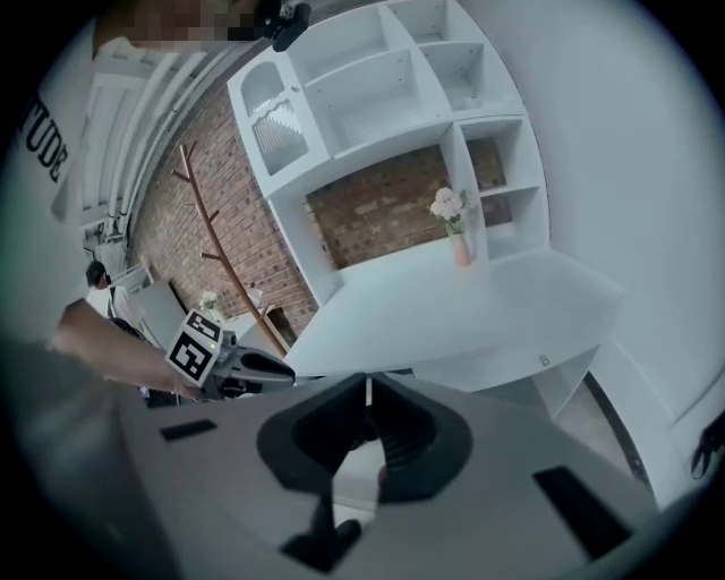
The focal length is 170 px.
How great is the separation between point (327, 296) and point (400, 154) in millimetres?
761

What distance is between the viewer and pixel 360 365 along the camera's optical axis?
14.86 inches

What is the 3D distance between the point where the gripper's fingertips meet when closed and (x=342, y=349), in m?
0.37

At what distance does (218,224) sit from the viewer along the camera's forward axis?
0.96 m

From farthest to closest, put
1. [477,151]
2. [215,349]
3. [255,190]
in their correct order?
1. [255,190]
2. [477,151]
3. [215,349]

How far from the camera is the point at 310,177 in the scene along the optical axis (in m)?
0.55

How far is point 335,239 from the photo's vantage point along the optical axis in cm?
91.0

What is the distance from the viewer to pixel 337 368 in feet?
1.28

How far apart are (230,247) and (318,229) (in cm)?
74.3

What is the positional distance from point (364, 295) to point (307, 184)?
51.7 cm

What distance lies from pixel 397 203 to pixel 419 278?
0.40 m

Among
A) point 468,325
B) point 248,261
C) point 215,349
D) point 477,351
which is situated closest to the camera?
point 215,349

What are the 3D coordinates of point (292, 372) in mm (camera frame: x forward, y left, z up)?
(269, 133, -142)

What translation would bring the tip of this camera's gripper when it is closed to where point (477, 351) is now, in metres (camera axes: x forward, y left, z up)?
(0.195, -0.225, -0.069)

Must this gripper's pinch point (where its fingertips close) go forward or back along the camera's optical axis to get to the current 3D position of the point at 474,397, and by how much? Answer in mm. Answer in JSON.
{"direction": "back", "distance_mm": 43}

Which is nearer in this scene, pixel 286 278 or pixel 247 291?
pixel 247 291

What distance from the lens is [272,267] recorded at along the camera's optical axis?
1.05 meters

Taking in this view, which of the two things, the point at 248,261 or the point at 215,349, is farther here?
the point at 248,261

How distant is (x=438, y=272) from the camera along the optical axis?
65.1cm

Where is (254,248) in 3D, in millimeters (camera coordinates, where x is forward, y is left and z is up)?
(1006, 768, 283)

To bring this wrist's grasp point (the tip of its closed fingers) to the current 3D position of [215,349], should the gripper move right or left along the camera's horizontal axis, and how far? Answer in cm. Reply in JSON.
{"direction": "left", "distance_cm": 19.3}

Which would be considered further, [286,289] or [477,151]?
[286,289]

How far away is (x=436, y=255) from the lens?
2.533ft

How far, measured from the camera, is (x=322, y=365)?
420mm

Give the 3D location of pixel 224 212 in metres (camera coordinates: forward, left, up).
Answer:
(0.910, 0.988, 0.539)

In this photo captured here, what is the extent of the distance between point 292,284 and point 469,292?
3.352ft

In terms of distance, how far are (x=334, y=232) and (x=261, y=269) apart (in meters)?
0.61
